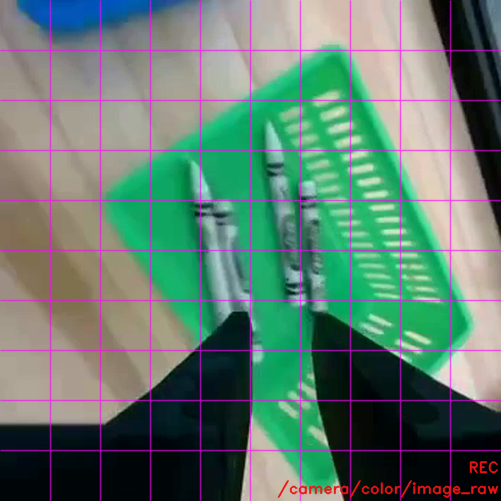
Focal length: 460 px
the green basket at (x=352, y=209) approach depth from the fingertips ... 0.124 m
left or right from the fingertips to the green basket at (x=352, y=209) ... right
